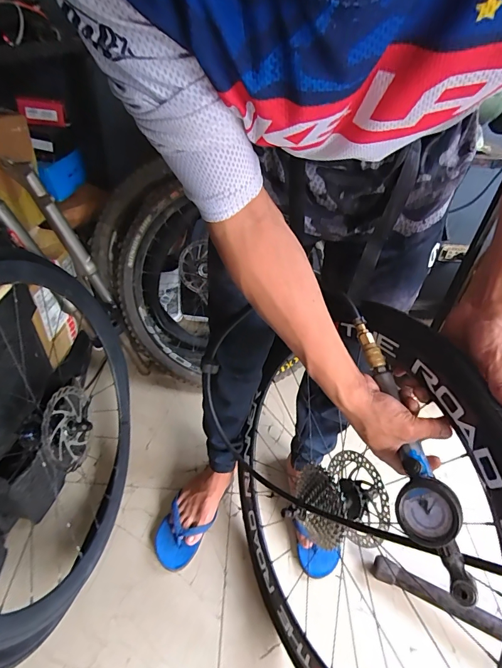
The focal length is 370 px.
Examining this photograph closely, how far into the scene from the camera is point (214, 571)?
826 mm

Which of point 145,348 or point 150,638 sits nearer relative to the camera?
point 150,638

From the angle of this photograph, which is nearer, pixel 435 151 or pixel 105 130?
pixel 435 151

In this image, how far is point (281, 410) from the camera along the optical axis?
3.822ft

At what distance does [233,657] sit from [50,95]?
1.40 meters

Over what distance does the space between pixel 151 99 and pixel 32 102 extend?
0.97 m

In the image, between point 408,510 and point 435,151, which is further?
point 435,151

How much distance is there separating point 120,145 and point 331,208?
2.966 feet

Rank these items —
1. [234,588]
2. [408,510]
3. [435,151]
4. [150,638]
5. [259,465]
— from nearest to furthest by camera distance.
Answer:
[408,510] < [435,151] < [150,638] < [234,588] < [259,465]

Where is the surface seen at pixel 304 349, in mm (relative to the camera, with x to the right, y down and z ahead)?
(60, 18, 412)

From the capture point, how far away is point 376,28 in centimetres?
19.7

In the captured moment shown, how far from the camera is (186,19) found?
21.0cm

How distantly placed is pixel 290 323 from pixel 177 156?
0.20 m

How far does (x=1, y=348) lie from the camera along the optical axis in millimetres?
701

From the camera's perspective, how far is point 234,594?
79.5cm

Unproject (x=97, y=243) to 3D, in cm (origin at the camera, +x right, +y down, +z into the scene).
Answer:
(-45.3, -26.8, 109.2)

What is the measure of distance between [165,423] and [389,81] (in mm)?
1025

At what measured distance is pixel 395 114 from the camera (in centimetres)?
27.6

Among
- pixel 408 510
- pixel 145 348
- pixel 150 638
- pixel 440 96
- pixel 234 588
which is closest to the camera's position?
pixel 440 96

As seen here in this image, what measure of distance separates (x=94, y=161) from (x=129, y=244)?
1.025 ft

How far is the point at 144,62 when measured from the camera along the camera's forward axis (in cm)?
24.3

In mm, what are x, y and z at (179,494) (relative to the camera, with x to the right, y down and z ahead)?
(-174, 393, 906)

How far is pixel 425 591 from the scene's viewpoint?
29.95 inches
